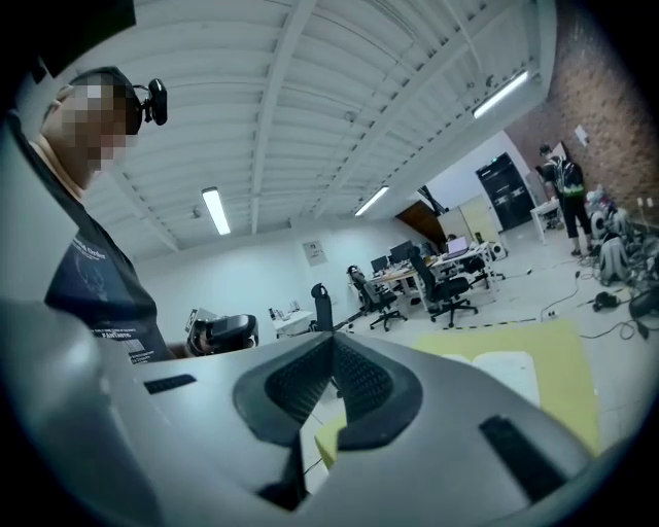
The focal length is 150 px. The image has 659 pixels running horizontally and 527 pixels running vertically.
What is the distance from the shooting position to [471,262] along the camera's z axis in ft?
7.268

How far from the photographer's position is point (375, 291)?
8.570 ft

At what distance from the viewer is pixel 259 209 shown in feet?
9.803

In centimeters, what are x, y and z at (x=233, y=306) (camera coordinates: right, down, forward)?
(-201.4, 96.4, 282.2)

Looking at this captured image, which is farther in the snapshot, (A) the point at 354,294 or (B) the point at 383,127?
(A) the point at 354,294

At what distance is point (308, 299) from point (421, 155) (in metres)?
4.095

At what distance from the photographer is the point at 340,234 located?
14.318 feet

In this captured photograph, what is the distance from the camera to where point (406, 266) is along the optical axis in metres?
3.094

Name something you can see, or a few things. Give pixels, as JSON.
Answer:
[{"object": "book", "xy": [510, 370]}]

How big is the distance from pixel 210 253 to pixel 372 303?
11.303 feet

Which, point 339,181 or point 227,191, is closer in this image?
point 227,191

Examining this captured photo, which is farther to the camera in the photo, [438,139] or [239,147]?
[438,139]

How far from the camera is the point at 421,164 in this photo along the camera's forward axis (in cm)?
305.8

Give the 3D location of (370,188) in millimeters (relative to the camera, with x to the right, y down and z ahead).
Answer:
(1020, -1861, 3850)

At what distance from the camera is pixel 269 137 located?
60.89 inches

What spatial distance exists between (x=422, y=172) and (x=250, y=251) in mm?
4542

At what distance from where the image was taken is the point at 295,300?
3.392 metres

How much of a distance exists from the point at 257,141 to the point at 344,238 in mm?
3299
